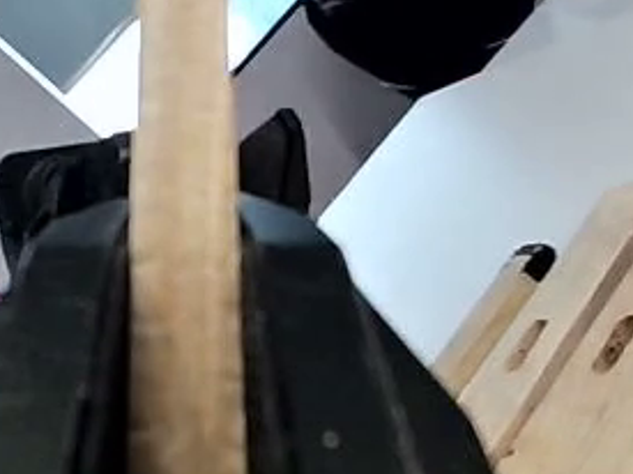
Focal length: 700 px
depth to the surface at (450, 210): 24.0 inches.
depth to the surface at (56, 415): 2.3 inches.
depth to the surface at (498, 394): 13.8 inches.
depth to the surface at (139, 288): 2.9 inches.
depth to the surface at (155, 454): 2.8 inches.
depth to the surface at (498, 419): 13.2 inches.
